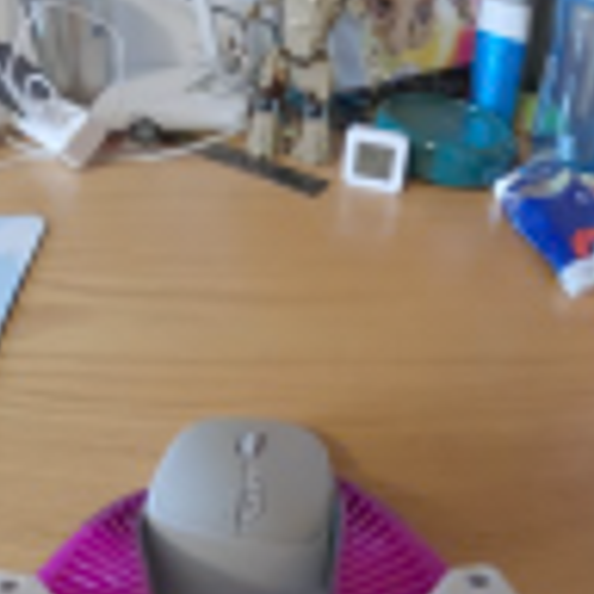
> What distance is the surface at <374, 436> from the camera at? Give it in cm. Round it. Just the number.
23
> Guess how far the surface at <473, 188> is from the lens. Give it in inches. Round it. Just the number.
16
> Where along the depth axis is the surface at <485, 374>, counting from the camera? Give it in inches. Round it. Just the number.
10
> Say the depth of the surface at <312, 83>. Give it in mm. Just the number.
393
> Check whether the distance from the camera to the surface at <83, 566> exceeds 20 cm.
No
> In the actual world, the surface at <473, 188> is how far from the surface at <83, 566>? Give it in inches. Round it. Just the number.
15
